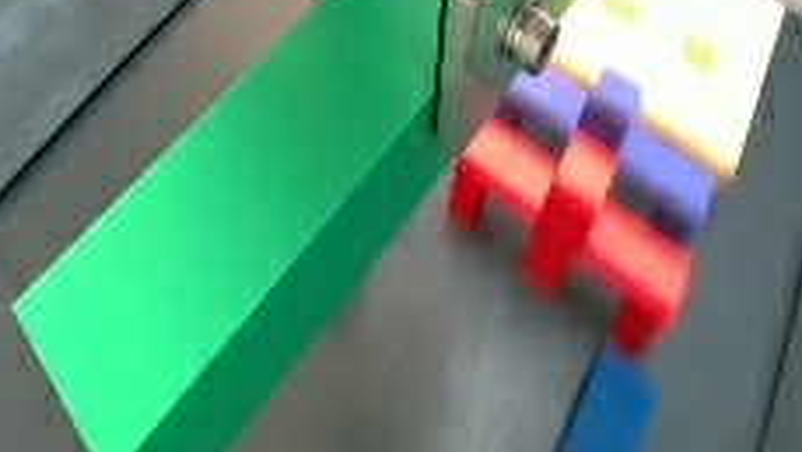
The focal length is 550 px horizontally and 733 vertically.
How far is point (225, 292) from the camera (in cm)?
11.7
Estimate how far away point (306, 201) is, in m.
0.13
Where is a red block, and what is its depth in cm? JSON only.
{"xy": [586, 173], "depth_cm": 33.4}
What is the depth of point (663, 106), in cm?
40.9
